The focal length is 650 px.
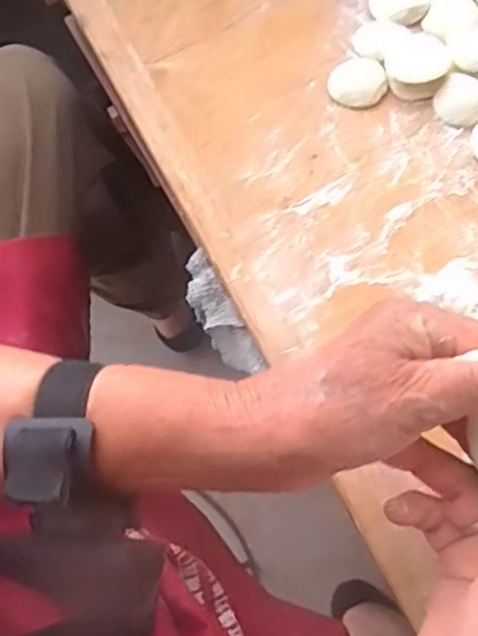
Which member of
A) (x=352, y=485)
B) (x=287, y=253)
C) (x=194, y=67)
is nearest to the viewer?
(x=352, y=485)

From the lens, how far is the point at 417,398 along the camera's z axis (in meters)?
0.240

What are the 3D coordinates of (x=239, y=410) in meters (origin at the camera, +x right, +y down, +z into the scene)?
(0.001, 0.035, 0.246)

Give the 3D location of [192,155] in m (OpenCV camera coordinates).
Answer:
(-0.033, -0.114, 0.454)

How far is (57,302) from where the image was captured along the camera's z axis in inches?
19.35

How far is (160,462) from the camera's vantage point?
25.8 cm

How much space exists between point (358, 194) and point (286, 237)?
2.23 inches

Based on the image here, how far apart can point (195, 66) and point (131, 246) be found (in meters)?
0.240

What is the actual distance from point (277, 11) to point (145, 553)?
39.3cm

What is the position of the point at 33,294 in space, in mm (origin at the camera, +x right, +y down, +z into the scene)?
(-143, -17, 463)

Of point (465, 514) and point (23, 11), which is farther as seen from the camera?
point (23, 11)

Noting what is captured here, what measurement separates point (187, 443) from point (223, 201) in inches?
8.94

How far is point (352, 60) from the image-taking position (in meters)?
0.459

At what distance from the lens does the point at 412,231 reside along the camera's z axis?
419mm

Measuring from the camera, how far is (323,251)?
16.50 inches

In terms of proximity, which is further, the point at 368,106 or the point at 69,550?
the point at 368,106

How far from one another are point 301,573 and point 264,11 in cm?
67.7

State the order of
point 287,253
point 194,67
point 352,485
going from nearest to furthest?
point 352,485, point 287,253, point 194,67

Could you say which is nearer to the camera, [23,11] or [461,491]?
[461,491]

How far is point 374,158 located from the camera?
1.436ft

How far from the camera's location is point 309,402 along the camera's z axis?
24.1 cm

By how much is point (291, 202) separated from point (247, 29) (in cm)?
14.8

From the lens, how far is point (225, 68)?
47.0 centimetres
